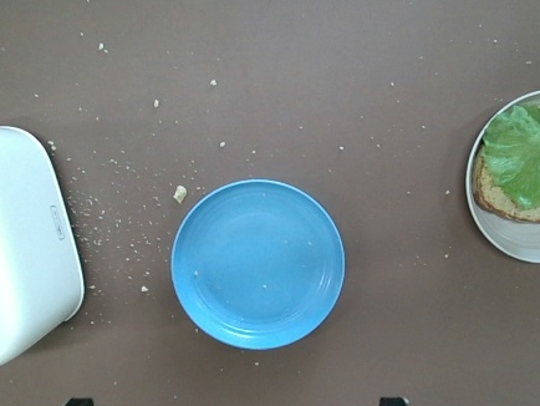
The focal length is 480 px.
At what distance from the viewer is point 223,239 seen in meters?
0.56

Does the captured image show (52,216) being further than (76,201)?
No

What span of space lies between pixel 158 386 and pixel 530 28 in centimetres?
60.8

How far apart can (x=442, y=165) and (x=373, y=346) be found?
23.3 cm

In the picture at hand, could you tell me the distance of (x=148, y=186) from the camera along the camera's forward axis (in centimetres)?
56.0

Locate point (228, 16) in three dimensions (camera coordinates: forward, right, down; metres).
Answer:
(0.545, -0.047, -0.206)

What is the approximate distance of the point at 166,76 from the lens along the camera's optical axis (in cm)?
54.9

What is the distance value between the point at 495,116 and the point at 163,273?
42.2 cm

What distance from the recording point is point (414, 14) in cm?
55.0

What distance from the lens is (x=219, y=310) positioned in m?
0.57

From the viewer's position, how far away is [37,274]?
0.45 meters

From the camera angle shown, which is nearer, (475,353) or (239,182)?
(239,182)

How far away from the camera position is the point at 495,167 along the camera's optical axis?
532 mm

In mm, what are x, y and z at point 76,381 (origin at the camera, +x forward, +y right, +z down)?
(579, -238, 219)

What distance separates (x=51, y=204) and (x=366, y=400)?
1.433 feet

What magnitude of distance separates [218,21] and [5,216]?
0.30 metres

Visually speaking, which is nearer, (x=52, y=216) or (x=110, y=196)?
(x=52, y=216)

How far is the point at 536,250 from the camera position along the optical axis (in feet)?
1.85

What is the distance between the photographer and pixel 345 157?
22.14 inches

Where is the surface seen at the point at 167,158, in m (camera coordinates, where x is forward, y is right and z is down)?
(0.557, -0.118, -0.050)

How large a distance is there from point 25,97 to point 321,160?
1.126 ft
